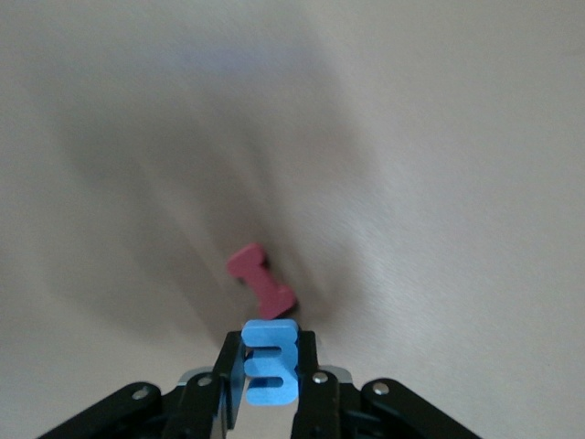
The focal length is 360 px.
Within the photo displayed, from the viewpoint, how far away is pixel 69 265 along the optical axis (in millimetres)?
156

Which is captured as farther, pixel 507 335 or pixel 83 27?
pixel 507 335

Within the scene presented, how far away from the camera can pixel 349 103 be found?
149 millimetres

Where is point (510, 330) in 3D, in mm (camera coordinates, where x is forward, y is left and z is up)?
(164, -101, -51)

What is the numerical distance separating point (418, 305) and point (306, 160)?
3.26 inches

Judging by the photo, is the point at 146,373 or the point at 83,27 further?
the point at 146,373

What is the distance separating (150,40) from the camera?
0.474 ft

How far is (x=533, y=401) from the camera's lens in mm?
169

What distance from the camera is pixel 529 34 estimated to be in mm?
146

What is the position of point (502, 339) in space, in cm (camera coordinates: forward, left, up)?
(16.4, -9.7, -5.6)

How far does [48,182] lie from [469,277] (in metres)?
0.190

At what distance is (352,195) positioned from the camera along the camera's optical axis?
0.154 m

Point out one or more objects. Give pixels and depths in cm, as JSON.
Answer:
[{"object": "dark red letter", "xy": [263, 282], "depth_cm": 15.1}]

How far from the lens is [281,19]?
0.144m

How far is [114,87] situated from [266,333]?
119 millimetres

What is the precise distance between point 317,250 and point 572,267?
0.117 meters

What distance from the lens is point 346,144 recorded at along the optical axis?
151 mm
